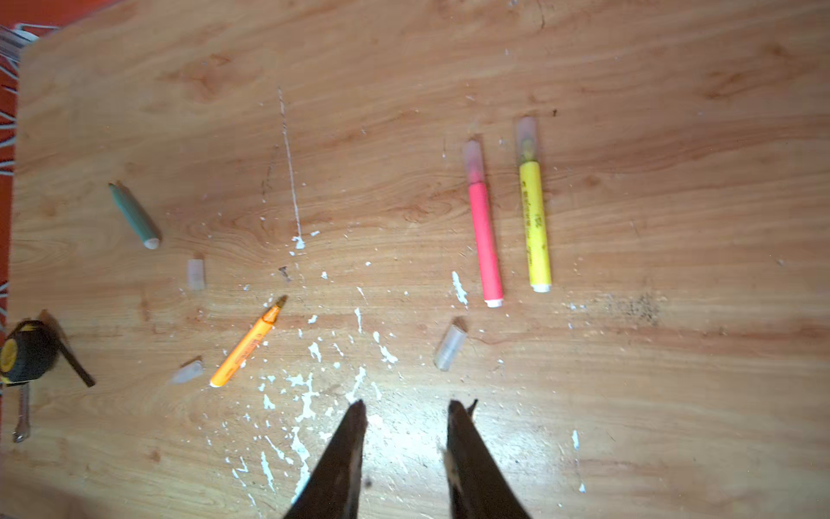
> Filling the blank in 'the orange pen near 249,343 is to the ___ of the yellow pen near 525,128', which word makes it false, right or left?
Right
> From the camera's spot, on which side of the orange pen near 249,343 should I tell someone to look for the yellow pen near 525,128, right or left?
Right
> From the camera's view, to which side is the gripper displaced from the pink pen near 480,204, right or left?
Left
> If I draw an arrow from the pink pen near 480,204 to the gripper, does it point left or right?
Left
